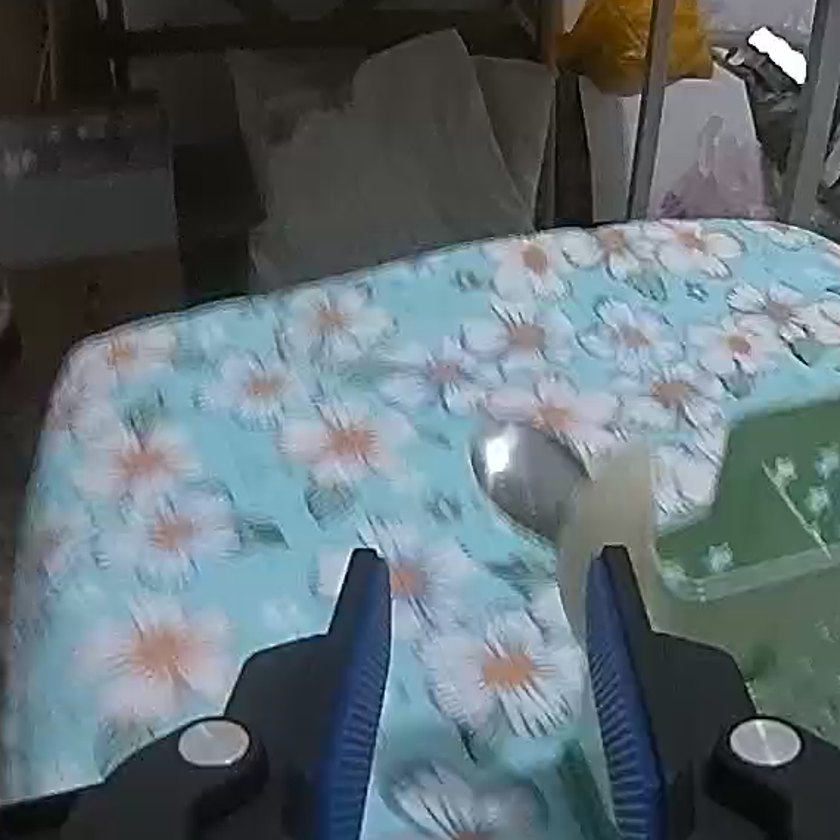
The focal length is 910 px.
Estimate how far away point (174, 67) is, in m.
1.643
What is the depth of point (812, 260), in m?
0.638
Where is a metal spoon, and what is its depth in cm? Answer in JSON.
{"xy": [529, 470], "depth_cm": 25.6}
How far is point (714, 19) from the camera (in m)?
2.017
